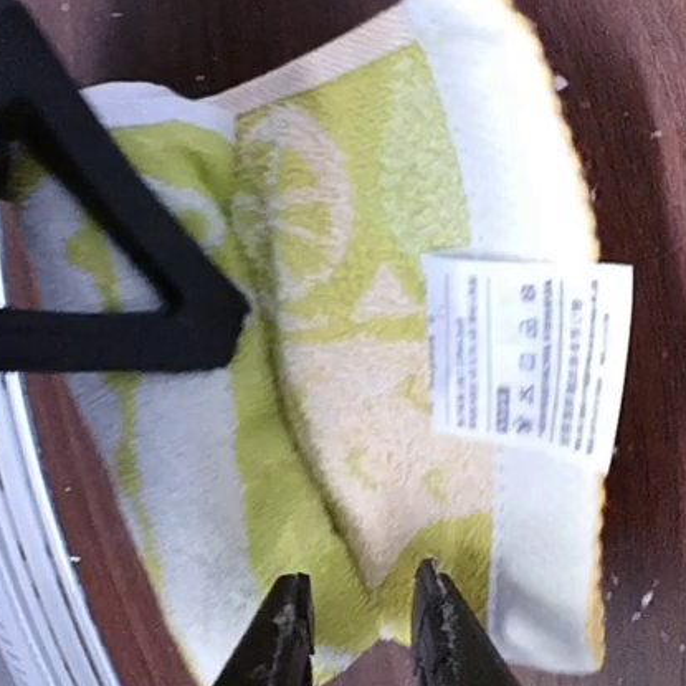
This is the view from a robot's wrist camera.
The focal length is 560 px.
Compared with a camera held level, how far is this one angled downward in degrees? 61
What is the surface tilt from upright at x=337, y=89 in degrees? 87
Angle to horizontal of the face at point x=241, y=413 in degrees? 71
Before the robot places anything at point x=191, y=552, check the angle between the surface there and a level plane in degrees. 38
